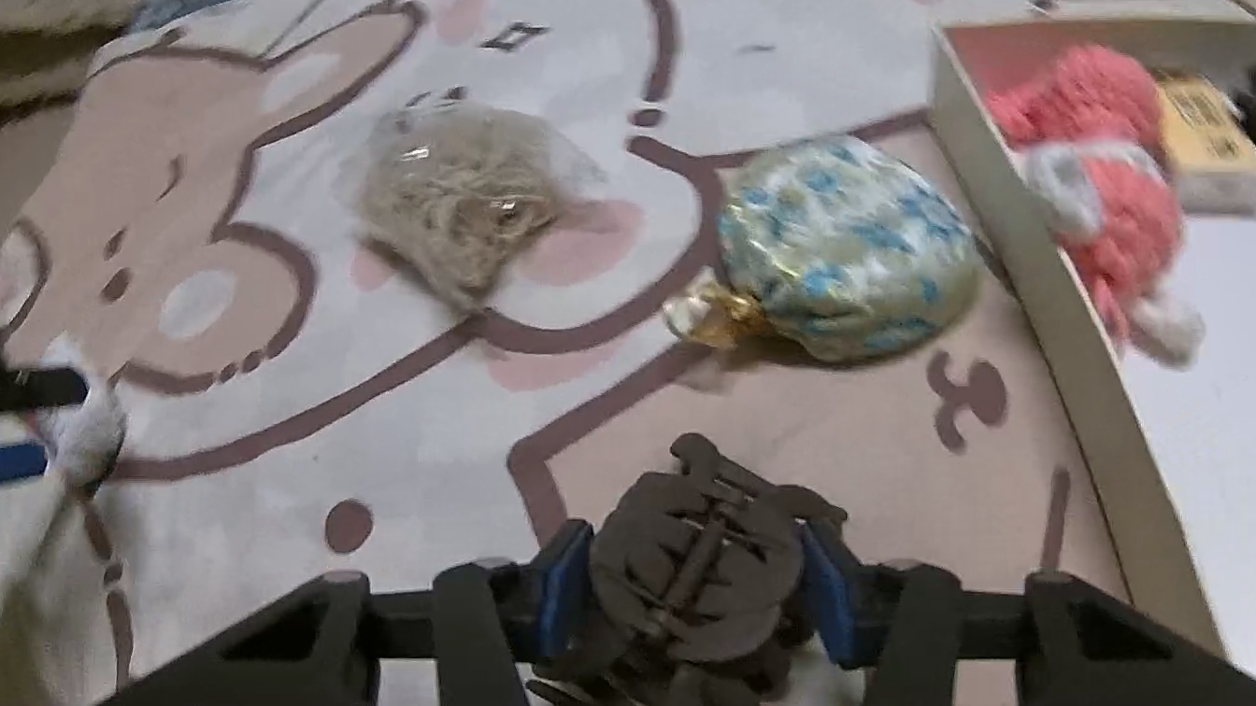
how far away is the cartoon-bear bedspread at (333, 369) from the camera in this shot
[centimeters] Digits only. 24.8
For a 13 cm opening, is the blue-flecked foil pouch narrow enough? Yep.
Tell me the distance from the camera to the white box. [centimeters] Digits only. 19.2
